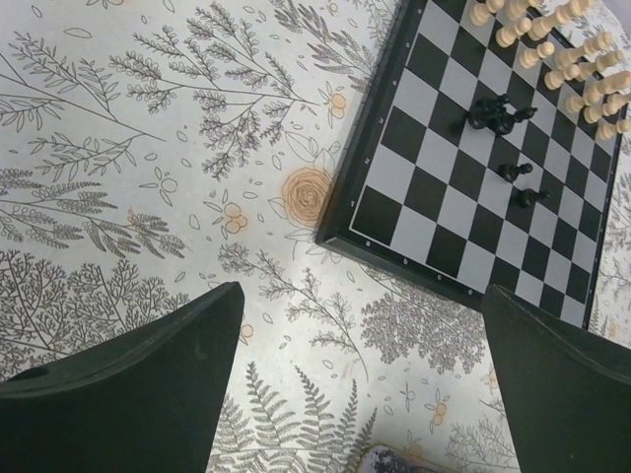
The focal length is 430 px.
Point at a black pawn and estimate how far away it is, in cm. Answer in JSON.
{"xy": [509, 171], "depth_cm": 34.3}
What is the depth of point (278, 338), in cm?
26.1
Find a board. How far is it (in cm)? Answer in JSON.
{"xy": [422, 217], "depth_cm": 30.3}
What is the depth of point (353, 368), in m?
0.29
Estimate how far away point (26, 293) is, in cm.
20.0
